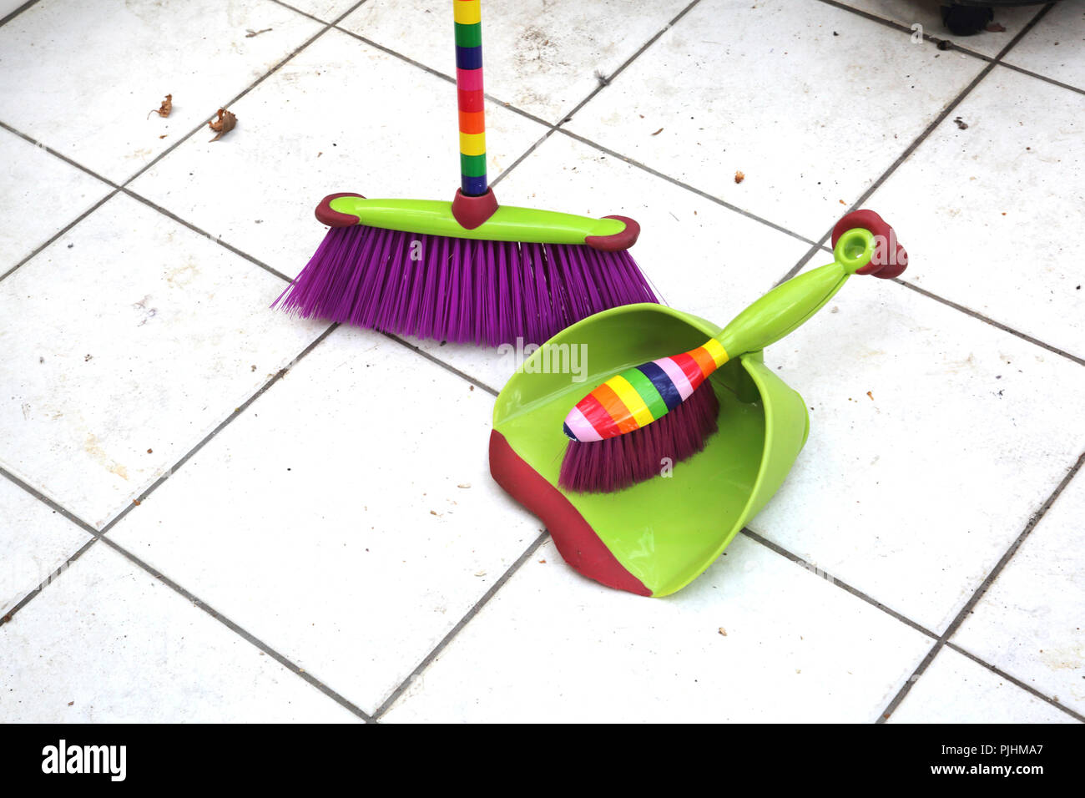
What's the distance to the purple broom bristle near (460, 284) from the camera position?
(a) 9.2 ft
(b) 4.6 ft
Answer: (b)
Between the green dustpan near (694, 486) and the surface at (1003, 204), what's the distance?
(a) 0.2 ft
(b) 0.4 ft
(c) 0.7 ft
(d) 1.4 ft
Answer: (d)
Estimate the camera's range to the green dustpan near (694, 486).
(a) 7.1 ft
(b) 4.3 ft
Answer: (b)
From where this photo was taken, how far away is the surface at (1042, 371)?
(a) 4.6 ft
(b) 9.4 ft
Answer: (a)
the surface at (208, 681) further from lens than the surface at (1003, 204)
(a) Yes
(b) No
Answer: (b)
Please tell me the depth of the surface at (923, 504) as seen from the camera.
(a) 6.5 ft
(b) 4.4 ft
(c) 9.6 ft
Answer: (b)
